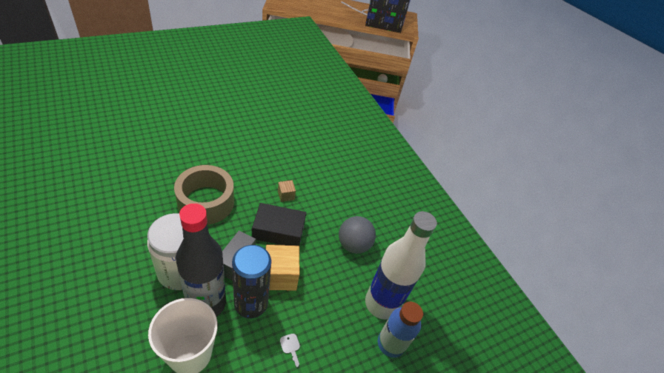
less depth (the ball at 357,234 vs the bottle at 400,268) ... The bottle
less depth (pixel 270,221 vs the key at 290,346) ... The key at 290,346
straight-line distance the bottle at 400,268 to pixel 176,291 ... 35 centimeters
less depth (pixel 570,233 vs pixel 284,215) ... Pixel 284,215
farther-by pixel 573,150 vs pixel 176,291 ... 143 centimeters
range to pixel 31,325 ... 62 centimeters
